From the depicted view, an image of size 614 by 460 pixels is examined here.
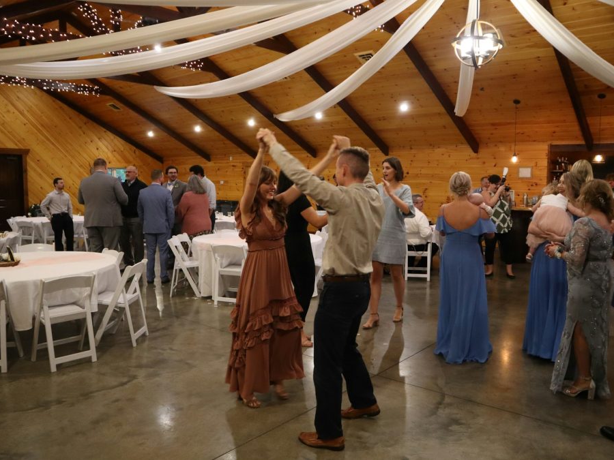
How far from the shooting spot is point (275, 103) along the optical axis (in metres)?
12.5

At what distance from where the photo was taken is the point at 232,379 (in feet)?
10.6

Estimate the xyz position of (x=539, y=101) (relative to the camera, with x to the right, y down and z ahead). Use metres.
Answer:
(4.66, -2.58, 9.65)

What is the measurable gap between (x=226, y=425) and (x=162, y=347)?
5.60ft

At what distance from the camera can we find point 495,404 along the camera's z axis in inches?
128

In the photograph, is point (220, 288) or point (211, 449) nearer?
point (211, 449)

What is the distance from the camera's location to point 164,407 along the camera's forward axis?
3211 millimetres

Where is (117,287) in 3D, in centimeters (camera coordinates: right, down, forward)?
(-172, 52, 439)

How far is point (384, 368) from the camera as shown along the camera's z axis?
3.89 meters

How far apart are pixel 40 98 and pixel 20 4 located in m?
7.85

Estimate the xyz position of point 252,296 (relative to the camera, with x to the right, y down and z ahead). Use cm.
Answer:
(-35, 43, 312)

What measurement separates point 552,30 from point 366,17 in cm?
171

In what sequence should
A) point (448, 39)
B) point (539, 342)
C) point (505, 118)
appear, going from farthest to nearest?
point (505, 118)
point (448, 39)
point (539, 342)

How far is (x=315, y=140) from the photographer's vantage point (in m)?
13.8

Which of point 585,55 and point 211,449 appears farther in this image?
point 585,55

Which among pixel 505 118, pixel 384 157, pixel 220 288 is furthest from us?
pixel 384 157

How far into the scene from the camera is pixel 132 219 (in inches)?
291

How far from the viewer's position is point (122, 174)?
16301 millimetres

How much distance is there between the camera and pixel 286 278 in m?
3.28

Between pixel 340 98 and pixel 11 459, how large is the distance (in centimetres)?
454

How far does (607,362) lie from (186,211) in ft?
18.6

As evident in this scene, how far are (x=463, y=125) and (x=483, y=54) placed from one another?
23.7 ft

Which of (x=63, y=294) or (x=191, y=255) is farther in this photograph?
(x=191, y=255)
